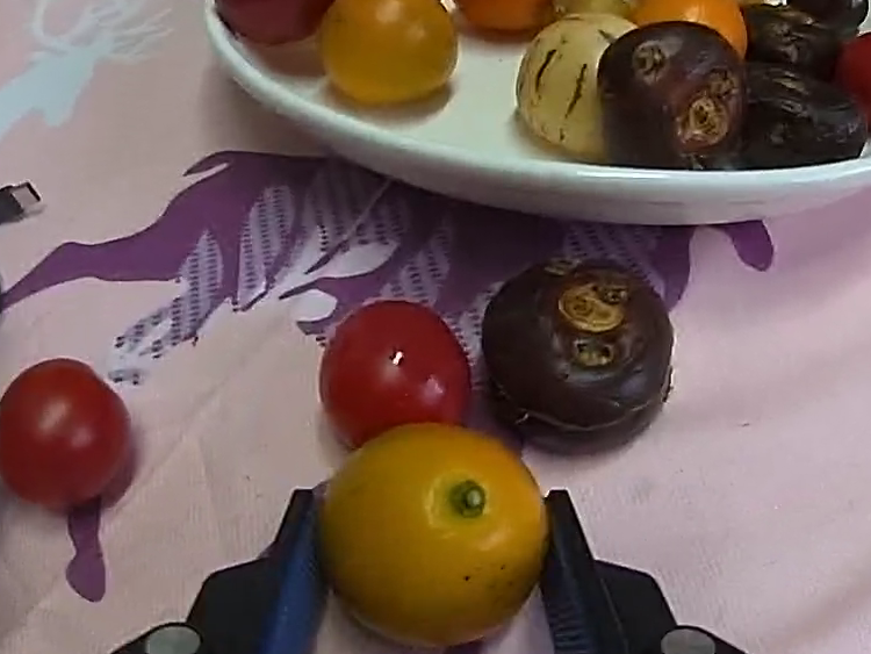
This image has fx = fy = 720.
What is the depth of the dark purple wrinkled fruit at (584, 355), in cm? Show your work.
Physical size ≈ 3.7 cm
Endpoints: (482, 355), (671, 355)
Size in the image = 671 - 482 = 189 px
Depth = focal length × physical size / size in the image = 720 × 3.7 / 189 = 14.1 cm
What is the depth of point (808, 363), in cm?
15.0
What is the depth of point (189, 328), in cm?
16.6
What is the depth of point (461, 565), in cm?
9.9
